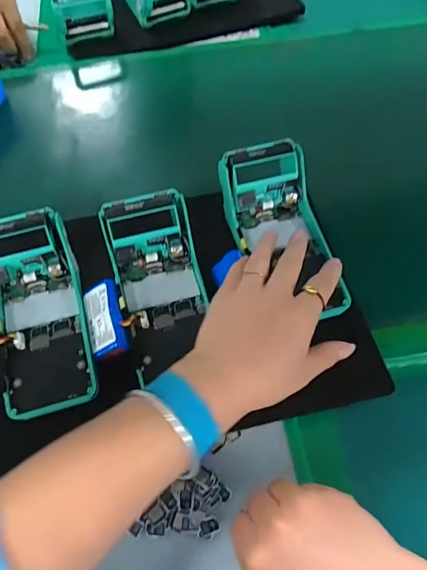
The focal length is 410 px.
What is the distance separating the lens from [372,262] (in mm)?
901

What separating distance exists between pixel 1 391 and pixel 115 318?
0.356 ft

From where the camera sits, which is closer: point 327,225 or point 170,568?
point 170,568

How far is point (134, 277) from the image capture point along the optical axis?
1.272ft

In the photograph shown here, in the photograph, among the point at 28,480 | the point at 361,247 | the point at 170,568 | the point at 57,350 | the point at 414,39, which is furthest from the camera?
the point at 361,247

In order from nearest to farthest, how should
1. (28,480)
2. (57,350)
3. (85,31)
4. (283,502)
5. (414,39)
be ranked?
(28,480), (283,502), (57,350), (85,31), (414,39)

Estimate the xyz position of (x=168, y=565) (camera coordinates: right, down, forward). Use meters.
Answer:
(-0.034, 0.212, 0.296)

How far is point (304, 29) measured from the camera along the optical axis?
2.198ft

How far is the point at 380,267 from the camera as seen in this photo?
2.927 feet

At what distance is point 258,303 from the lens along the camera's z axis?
30.5cm

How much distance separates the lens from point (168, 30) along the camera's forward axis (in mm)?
644

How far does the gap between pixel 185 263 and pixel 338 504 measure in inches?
9.49

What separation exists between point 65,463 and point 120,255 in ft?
0.65

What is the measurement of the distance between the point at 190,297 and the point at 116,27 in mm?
479

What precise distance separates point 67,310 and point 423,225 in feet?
2.40

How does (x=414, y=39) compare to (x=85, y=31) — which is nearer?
(x=85, y=31)

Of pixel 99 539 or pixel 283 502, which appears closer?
pixel 99 539

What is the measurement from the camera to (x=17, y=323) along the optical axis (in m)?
0.36

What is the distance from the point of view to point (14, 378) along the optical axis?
0.33 meters

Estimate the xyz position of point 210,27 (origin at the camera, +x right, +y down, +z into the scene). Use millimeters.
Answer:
(-5, -383, 650)

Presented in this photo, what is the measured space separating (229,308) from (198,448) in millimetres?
102

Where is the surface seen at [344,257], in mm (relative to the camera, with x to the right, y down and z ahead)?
(284, -57, 922)

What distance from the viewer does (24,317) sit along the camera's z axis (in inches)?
14.45
